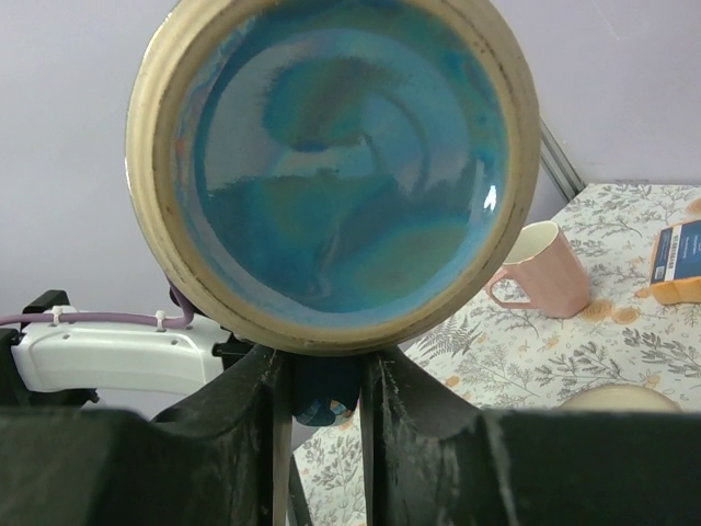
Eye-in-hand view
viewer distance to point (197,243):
9.8 cm
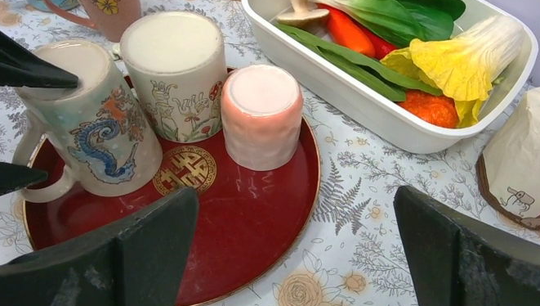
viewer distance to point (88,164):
33.0 cm
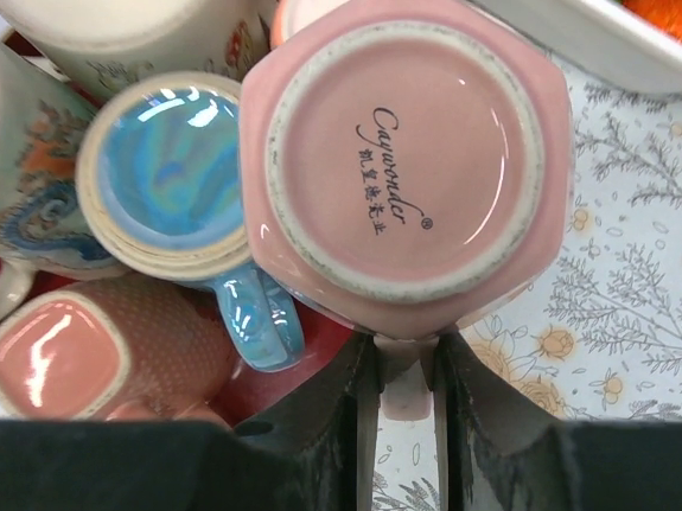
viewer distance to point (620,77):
30.4 cm
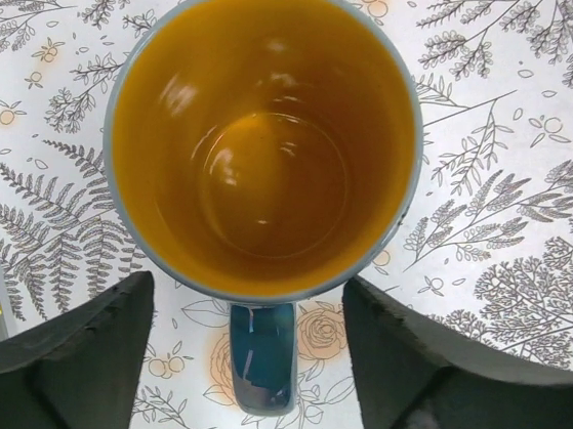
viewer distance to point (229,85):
14.5 cm
